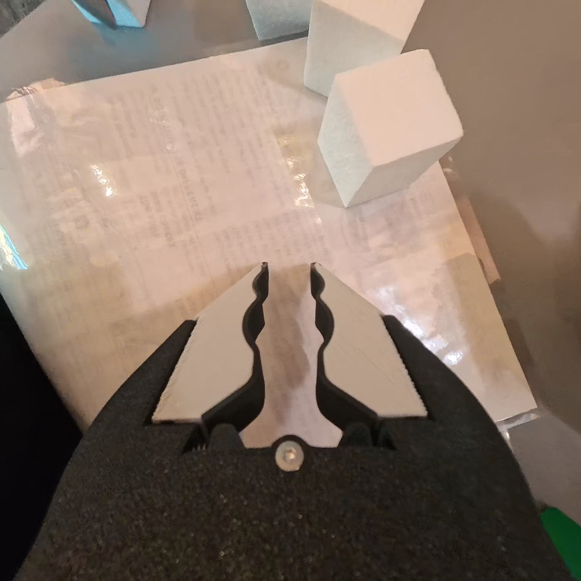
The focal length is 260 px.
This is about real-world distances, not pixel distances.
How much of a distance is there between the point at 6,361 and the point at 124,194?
13.1cm

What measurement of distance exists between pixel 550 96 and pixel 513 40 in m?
0.045

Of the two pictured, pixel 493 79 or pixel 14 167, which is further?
pixel 14 167

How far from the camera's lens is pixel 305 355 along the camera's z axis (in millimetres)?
175

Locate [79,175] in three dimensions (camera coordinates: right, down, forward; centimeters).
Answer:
(-15.5, -8.5, 19.0)

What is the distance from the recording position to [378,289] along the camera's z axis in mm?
174

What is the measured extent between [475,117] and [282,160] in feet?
0.434

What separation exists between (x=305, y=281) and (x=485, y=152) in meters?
0.147

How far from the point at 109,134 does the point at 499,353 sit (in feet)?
1.041

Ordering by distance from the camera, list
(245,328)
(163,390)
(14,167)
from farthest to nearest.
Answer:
(14,167) > (245,328) > (163,390)

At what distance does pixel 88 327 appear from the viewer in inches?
7.05

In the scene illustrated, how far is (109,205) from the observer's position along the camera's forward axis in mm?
188

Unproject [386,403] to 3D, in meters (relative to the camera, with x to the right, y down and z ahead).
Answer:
(0.025, 0.029, 0.066)

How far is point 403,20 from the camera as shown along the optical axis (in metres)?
0.127

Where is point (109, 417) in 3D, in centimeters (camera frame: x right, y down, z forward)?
(-4.4, 3.1, 6.2)

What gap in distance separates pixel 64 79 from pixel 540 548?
34.8cm

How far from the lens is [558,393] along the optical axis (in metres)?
0.161

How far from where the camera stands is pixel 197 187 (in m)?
0.187

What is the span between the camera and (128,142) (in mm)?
193

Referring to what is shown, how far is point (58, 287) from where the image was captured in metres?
0.183

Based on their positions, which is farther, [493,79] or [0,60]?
[0,60]

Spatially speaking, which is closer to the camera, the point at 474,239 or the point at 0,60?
the point at 474,239

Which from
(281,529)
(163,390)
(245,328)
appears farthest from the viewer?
(245,328)
